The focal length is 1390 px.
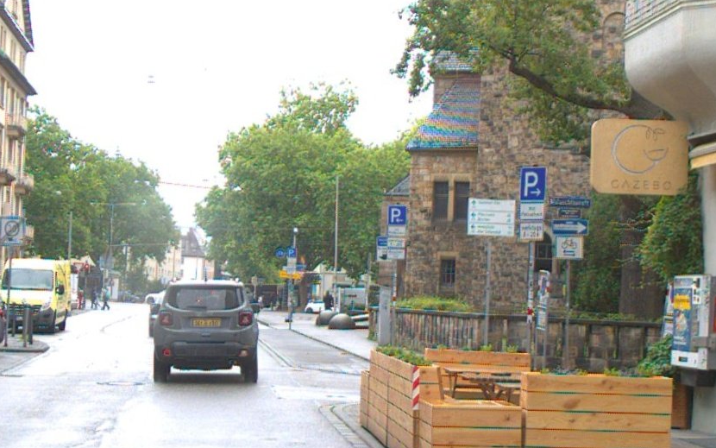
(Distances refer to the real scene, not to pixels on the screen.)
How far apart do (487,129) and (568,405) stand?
3932 cm

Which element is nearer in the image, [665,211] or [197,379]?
[665,211]

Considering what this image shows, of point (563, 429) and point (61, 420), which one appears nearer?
point (563, 429)

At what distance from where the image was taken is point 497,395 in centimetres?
1395

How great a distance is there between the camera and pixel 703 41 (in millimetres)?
16172

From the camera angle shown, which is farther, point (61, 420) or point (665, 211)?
point (665, 211)

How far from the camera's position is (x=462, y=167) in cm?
5325

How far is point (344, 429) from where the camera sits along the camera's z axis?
16.1 meters

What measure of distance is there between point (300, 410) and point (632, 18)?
251 inches

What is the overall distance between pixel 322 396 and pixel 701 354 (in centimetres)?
652

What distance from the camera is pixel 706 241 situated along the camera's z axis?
17283 millimetres

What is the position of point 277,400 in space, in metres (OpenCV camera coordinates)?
(-1.16, 2.42, 20.01)

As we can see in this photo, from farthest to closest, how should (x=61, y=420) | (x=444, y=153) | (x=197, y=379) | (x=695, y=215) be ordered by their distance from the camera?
(x=444, y=153) > (x=197, y=379) > (x=695, y=215) > (x=61, y=420)

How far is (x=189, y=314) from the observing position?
22.7 m

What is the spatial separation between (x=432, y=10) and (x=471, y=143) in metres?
21.2

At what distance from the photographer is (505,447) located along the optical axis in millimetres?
11618

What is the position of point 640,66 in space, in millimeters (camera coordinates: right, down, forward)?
(3458, -1845, 17769)

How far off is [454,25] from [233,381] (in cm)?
1211

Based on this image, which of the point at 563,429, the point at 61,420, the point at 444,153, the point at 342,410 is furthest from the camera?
the point at 444,153

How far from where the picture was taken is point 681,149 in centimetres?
1760

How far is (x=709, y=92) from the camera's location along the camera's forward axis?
16.7 m

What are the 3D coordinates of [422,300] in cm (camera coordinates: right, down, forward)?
(197, 226, 4349)

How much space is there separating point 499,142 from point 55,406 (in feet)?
113
